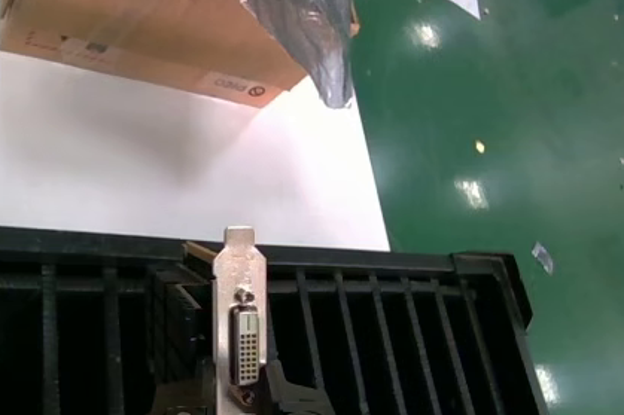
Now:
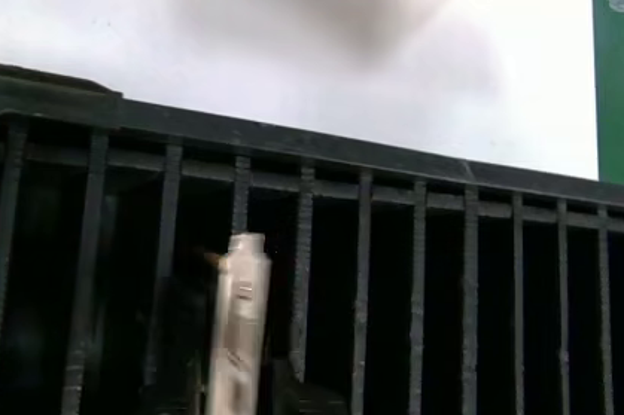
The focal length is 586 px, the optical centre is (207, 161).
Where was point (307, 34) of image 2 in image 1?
[126, 160]
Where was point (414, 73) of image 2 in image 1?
[223, 187]
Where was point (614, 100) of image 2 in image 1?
[422, 214]
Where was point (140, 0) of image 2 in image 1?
out of view
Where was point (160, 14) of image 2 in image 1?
out of view
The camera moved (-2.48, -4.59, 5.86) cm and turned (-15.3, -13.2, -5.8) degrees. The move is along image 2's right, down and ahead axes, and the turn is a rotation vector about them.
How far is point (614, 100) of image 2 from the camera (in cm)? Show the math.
Match in image 1: (422, 214)
Lens distortion: too large to triangulate
Depth ~ 162.5 cm
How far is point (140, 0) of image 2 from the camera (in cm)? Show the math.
Match in image 1: out of view, so can't triangulate
Depth ~ 44.8 cm
